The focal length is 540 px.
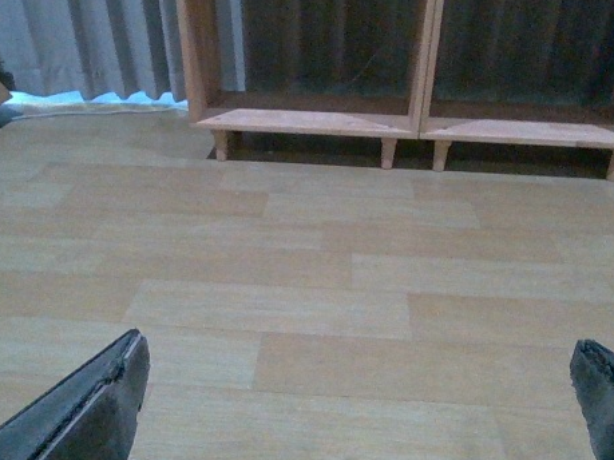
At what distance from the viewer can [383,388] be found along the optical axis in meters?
0.766

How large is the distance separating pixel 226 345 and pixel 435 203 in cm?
64.2

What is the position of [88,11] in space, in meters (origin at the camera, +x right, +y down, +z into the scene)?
(-0.682, -0.684, 1.682)

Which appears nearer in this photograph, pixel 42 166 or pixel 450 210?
pixel 450 210

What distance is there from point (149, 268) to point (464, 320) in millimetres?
583

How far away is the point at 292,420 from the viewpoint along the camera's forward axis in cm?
72.1

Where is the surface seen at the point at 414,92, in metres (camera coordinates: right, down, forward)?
(0.272, -0.347, 1.360)

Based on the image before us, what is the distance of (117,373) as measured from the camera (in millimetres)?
86

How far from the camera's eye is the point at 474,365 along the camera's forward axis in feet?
2.650

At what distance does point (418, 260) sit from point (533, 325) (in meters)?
0.248

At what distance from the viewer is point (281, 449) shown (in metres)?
0.678

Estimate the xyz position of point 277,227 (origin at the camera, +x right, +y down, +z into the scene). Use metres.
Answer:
(-0.063, -0.004, 1.145)

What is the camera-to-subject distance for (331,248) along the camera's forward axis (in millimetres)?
1079

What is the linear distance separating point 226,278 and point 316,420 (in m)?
0.353

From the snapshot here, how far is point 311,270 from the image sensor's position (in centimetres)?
101.4

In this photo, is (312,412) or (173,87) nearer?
(312,412)

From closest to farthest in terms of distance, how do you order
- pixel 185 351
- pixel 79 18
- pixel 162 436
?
1. pixel 162 436
2. pixel 185 351
3. pixel 79 18

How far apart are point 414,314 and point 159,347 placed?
0.421 metres

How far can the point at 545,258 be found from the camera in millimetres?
1054

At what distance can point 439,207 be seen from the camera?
1.231 m

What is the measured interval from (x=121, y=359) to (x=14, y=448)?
2.2cm

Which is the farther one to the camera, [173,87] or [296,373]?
[173,87]

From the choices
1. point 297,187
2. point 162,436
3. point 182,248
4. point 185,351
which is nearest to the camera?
point 162,436
